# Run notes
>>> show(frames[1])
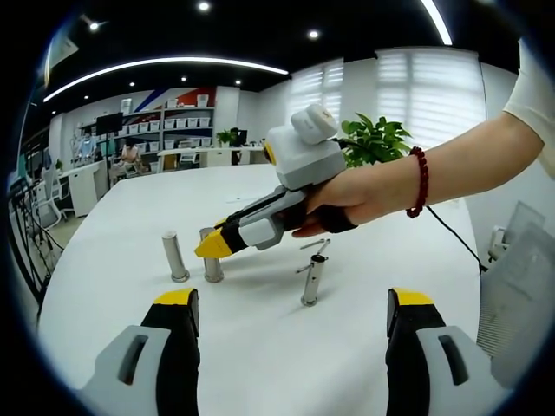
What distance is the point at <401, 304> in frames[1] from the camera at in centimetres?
Roughly 8 cm
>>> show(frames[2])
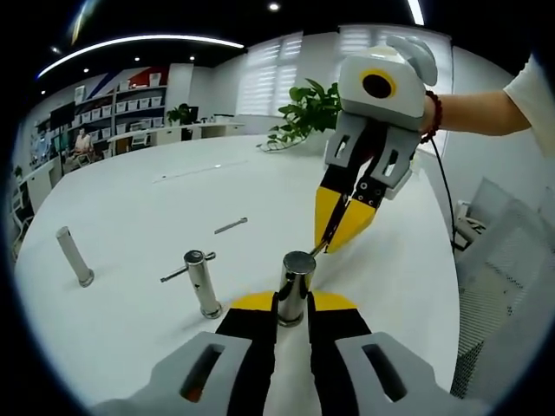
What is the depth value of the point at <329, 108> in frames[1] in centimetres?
Roughly 302 cm
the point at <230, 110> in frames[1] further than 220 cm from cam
Yes
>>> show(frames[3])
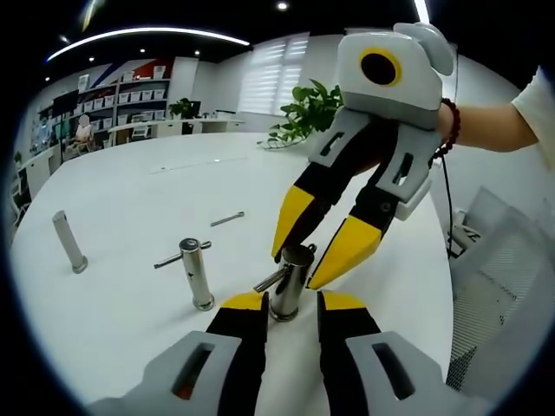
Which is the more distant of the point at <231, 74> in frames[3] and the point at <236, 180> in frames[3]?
The point at <231, 74> in frames[3]
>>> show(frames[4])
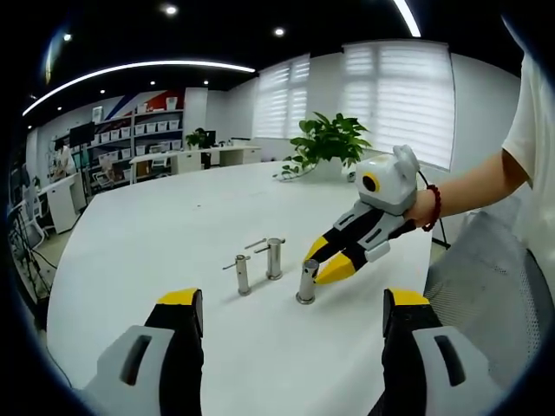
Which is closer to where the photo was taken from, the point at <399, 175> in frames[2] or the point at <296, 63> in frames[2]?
The point at <399, 175> in frames[2]
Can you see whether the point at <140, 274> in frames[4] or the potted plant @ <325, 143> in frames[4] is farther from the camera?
The potted plant @ <325, 143> in frames[4]
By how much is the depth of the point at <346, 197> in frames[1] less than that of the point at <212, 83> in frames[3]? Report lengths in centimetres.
392 cm
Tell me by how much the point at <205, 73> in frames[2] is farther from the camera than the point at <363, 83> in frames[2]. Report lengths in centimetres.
Roughly 371 cm
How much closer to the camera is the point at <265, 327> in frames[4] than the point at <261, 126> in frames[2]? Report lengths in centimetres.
315 cm
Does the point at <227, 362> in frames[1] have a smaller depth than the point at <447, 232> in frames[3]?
Yes
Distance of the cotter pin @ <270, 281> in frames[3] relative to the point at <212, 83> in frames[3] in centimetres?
Roughly 598 cm
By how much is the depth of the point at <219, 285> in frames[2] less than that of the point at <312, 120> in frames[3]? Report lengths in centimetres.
56 cm
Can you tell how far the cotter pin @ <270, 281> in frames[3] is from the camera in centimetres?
Roughly 9 cm
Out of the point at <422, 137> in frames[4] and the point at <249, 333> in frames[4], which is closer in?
The point at <249, 333> in frames[4]
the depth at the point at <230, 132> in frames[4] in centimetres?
Roughly 490 cm
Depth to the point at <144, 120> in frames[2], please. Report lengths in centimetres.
Roughly 311 cm
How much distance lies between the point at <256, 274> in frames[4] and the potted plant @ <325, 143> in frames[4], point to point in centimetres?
Roughly 74 cm
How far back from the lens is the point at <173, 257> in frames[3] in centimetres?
Roughly 9 cm
